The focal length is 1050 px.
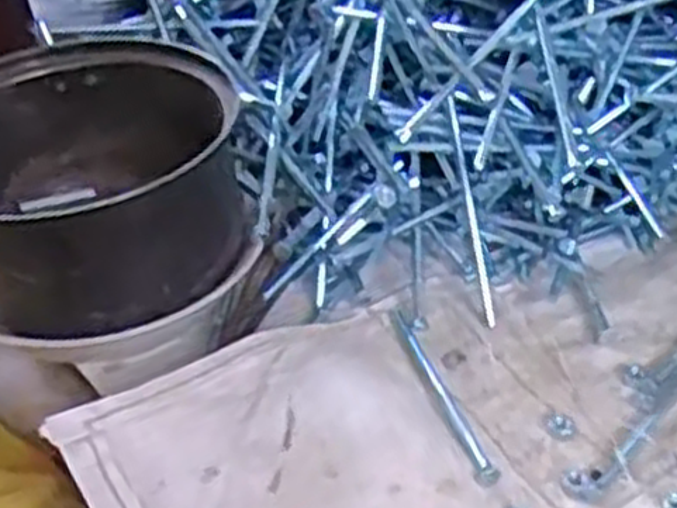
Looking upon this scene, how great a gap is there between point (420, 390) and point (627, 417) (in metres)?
0.113

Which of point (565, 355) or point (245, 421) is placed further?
point (565, 355)

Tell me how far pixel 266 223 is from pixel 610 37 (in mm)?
222

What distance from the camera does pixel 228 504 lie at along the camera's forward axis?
1.603 feet

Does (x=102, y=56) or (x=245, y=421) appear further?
(x=102, y=56)

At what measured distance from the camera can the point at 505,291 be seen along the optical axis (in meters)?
0.633

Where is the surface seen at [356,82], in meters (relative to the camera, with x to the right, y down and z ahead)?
(0.012, -0.104, 0.644)

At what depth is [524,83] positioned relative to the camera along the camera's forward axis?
59.8 centimetres

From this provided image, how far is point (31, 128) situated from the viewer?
603 millimetres

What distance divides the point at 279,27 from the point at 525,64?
169mm

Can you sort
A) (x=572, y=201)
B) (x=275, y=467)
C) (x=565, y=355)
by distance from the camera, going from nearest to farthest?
(x=275, y=467)
(x=565, y=355)
(x=572, y=201)

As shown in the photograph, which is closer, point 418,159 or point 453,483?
point 453,483

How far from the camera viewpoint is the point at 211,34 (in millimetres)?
664

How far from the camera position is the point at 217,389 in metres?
0.537

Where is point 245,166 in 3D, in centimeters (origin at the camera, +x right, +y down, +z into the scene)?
(-5.5, -5.2, 64.0)

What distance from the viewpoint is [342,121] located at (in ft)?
2.080

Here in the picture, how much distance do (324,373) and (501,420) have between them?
99 mm

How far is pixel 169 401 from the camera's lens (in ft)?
1.740

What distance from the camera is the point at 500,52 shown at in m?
0.602

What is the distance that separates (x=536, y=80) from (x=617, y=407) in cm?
19.2

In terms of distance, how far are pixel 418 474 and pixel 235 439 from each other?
92 millimetres

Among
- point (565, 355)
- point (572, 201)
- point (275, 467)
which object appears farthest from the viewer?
point (572, 201)

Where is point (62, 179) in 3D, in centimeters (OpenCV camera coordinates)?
(-15.7, -4.2, 62.1)
